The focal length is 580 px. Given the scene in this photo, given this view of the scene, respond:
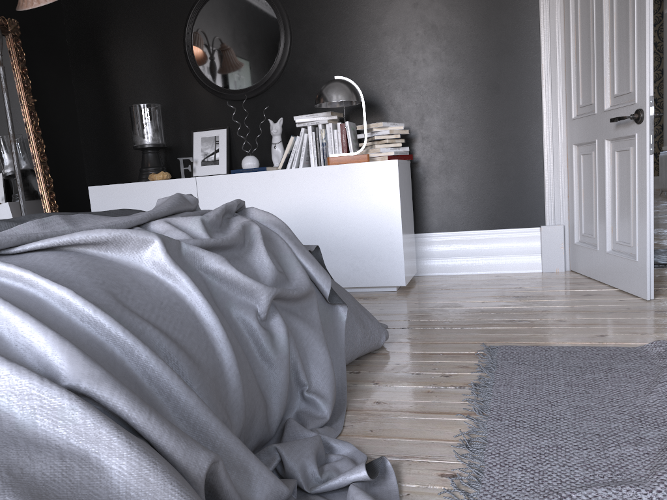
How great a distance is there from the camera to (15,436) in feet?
2.97

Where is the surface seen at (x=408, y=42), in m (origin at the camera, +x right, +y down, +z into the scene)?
(0.55, -1.61, 4.25)

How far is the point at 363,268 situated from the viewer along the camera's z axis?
3932 mm

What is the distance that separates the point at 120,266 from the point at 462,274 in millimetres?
3242

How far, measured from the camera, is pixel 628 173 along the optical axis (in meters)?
3.27

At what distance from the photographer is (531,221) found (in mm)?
4210

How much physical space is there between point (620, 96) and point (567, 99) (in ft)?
2.38

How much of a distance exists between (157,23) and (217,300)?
3.86 metres

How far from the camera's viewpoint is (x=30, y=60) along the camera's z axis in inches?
182

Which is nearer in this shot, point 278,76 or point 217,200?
point 217,200

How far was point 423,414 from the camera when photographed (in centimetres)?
190

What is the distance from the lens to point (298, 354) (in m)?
1.87

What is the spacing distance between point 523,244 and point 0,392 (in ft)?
12.6

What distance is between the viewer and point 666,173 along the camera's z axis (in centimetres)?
1048

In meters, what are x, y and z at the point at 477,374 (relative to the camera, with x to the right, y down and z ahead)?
(0.56, 0.44, 2.23)

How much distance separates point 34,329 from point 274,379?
0.83 m

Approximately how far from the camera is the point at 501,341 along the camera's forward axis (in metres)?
2.62

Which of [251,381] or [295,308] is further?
[295,308]

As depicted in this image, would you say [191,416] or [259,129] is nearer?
[191,416]

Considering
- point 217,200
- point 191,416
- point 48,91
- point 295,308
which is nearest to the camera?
point 191,416

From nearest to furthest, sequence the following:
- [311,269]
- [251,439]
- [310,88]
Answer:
1. [251,439]
2. [311,269]
3. [310,88]

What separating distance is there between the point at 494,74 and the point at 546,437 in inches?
123

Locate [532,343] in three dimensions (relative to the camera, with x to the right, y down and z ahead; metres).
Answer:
(0.88, 0.36, 2.56)
